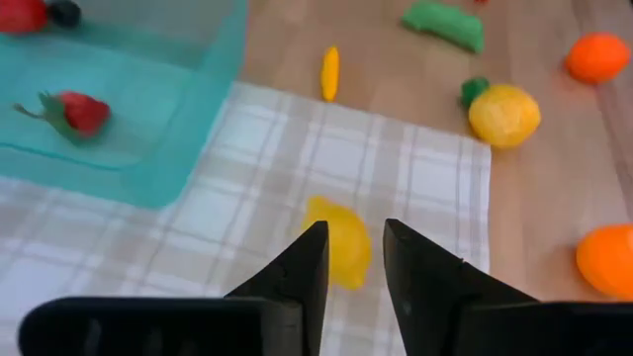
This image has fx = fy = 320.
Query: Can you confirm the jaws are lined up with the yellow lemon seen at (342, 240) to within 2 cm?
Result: Nope
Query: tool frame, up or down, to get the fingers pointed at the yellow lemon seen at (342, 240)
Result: Down
